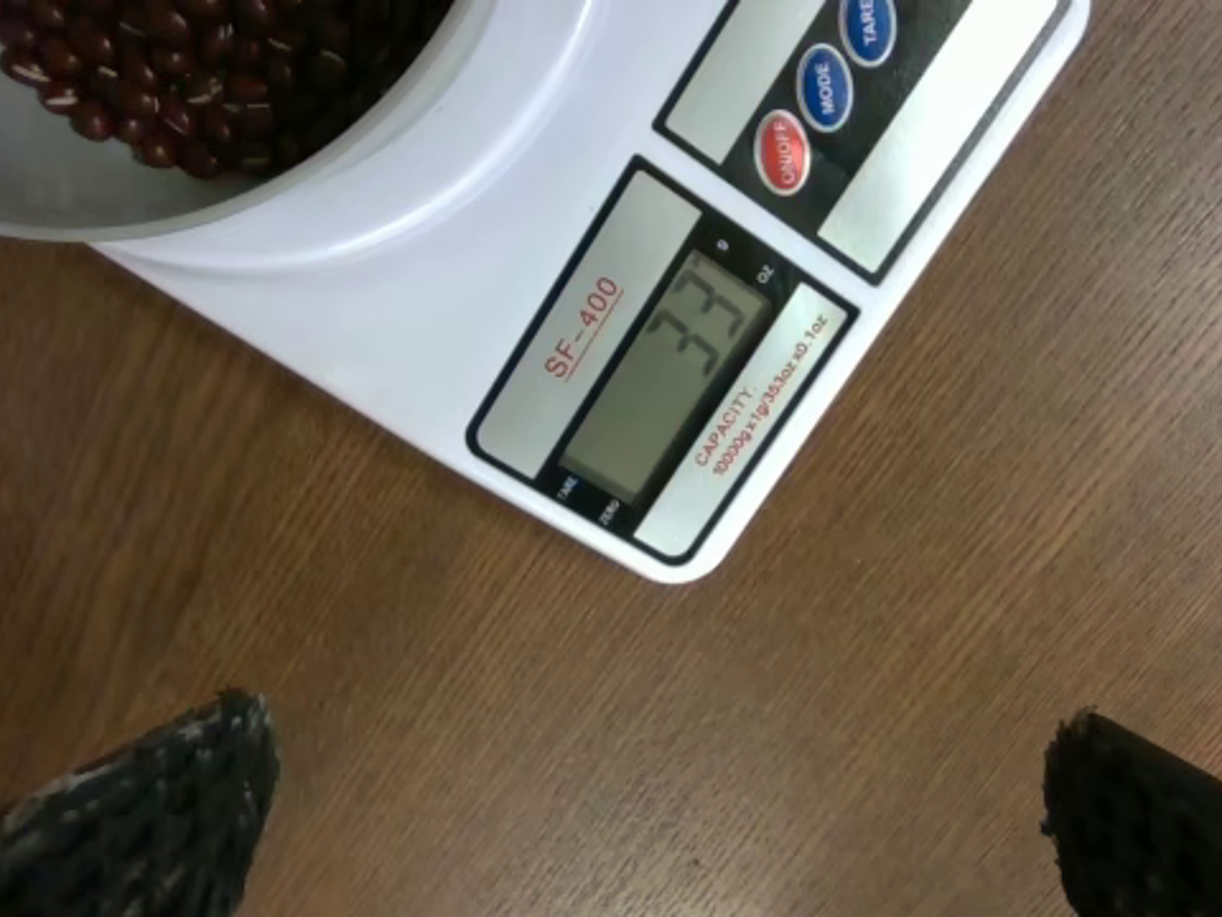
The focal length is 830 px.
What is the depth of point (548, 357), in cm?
16.9
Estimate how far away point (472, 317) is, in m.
0.17
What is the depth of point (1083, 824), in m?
0.09
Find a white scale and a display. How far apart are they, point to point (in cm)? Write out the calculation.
White scale: at (599, 268), depth ~ 16.5 cm
Display: at (711, 309), depth ~ 17.0 cm
Offset across the image ~ 2.4 cm
Depth offset = 17.0 - 16.5 = 0.5 cm
Distance = sqrt(offset across the image**2 + depth offset**2) = sqrt(2.4**2 + 0.5**2) = 2.5 cm
